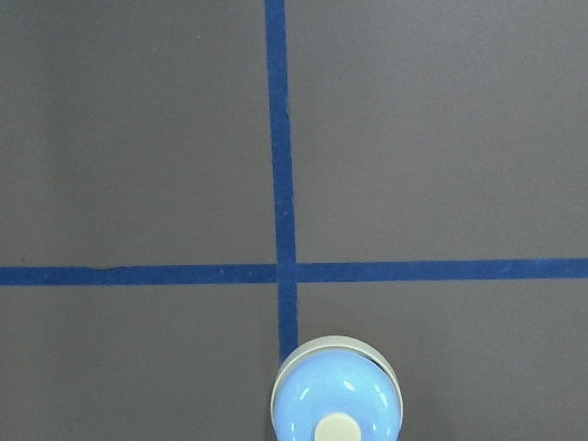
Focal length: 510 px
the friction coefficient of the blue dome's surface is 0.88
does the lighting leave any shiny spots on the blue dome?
yes, there are a few small bright reflections on it.

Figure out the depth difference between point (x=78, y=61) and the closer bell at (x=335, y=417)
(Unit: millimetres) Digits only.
43

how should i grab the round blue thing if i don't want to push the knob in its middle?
grip it by its sides

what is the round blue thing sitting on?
a grey surface, over a blue line

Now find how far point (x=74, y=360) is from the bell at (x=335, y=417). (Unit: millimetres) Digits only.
143

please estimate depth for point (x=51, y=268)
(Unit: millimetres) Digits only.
271

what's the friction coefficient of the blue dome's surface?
it's 0.88.

